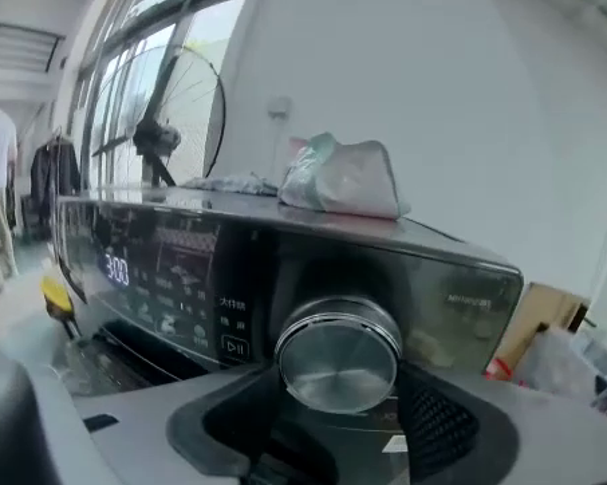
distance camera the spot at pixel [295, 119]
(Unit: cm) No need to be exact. 91 cm
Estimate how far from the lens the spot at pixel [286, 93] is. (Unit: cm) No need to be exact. 89 cm
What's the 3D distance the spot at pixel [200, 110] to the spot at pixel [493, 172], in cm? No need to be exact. 146 cm
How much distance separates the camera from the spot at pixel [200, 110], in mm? 952 mm
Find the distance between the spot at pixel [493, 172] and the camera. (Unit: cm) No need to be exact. 67 cm
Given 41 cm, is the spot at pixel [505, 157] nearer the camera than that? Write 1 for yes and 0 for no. 0
